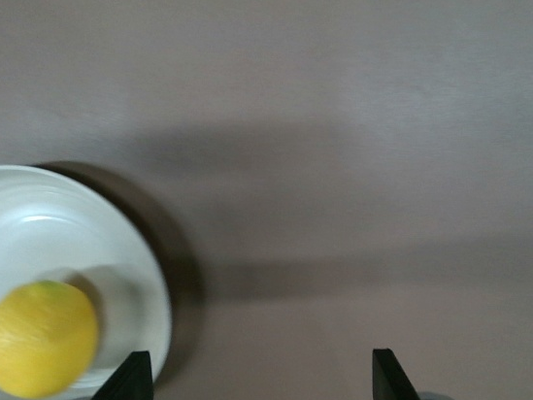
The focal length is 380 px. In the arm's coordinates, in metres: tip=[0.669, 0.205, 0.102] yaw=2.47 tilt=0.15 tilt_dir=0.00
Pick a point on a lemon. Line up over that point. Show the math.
Lemon: pixel (40, 335)
Where the gripper would land: (289, 270)
Error right in the picture ≈ -0.150 m
Error up in the picture ≈ -0.026 m
Picture right, in the arm's axes = (cos(yaw), sin(yaw)) = (cos(2.47), sin(2.47)) = (-0.783, 0.622)
Picture up, in the arm's axes = (-sin(yaw), cos(yaw)) = (-0.622, -0.783)
Move = error right · picture right + error up · picture up = -0.150 · (-0.783, 0.622) + (-0.026) · (-0.622, -0.783) = (0.134, -0.073) m
Goal = tip + move = (0.669, 0.205) + (0.134, -0.073) = (0.803, 0.132) m
Length of the move = √(0.134² + (-0.073)²) = 0.153 m
Already lined up (within 0.02 m)? 0.153 ≥ 0.02, so no
